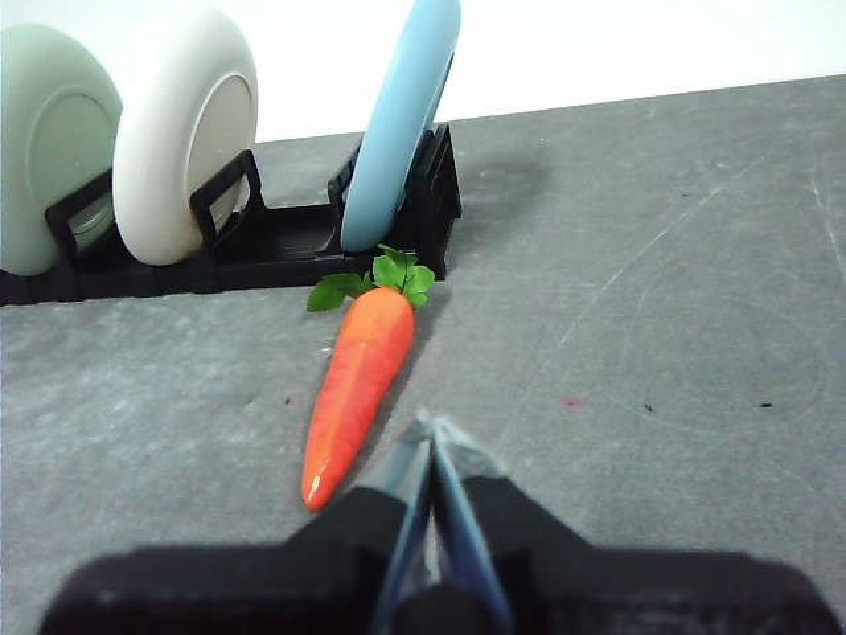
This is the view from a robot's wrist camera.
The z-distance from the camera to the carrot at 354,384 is 0.30m.
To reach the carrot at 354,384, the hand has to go left.
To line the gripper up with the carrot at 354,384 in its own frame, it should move 0.04m to the left and 0.07m down.
